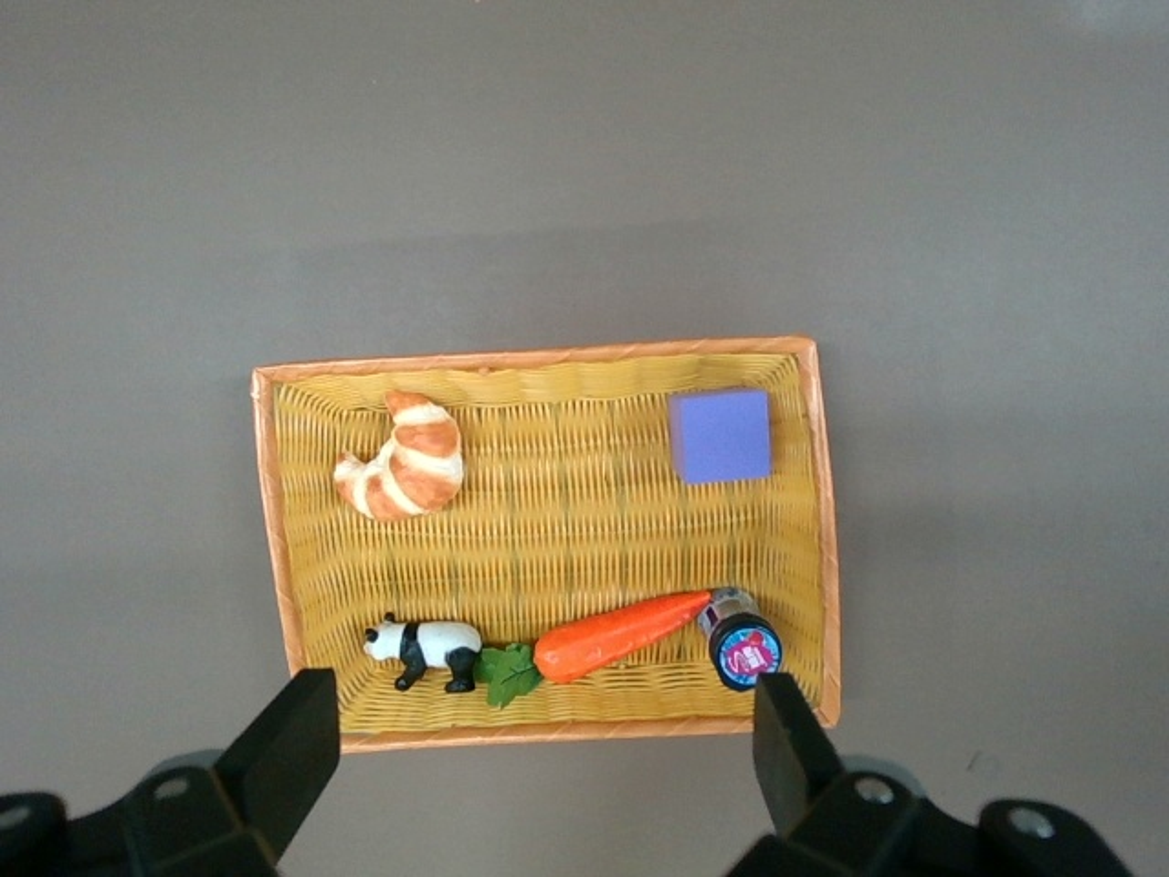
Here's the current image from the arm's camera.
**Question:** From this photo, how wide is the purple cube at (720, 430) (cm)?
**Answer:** 7 centimetres.

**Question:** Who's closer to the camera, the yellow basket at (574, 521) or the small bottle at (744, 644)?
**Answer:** The small bottle.

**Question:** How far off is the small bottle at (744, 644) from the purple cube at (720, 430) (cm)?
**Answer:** 15 centimetres.

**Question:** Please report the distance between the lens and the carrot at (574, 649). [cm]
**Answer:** 53 centimetres.

